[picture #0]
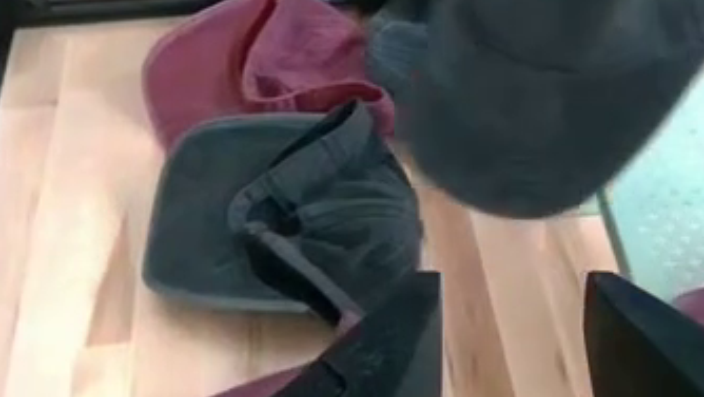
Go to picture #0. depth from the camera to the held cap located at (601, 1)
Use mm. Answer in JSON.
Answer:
{"value_mm": 225}
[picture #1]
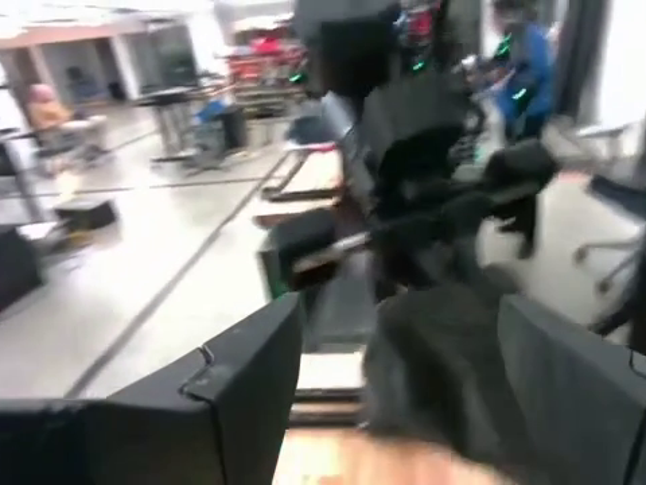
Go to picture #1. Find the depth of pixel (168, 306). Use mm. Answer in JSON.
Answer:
{"value_mm": 2829}
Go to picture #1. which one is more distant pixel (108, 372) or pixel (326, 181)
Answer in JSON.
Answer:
{"value": "pixel (108, 372)"}
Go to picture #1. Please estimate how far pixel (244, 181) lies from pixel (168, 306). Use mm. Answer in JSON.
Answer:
{"value_mm": 2345}
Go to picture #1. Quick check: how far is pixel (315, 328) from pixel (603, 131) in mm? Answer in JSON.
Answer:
{"value_mm": 2224}
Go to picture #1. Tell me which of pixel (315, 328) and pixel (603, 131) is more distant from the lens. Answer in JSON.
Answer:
{"value": "pixel (603, 131)"}
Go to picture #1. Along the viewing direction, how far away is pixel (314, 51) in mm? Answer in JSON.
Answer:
{"value_mm": 271}
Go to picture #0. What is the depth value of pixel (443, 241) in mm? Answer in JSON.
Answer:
{"value_mm": 570}
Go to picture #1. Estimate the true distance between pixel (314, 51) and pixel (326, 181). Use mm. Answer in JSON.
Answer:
{"value_mm": 1672}
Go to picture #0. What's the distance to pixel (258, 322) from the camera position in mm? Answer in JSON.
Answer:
{"value_mm": 539}
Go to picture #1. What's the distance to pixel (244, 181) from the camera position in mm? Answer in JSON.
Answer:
{"value_mm": 4912}
